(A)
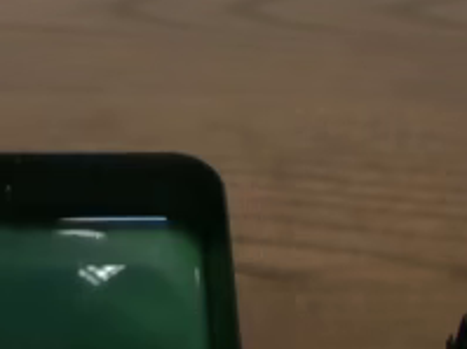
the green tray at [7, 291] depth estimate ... 12.3 inches
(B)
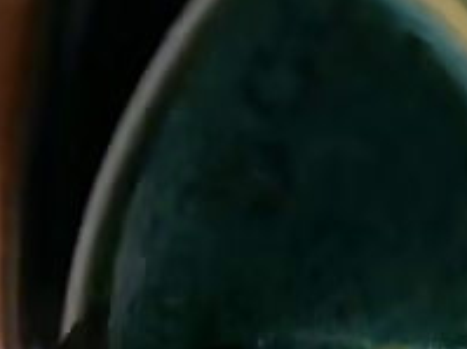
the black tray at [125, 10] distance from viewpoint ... 4.1 inches
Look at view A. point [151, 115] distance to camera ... 16.6 inches
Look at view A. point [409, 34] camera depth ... 20.2 inches
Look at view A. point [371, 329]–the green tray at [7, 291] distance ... 5.8 inches
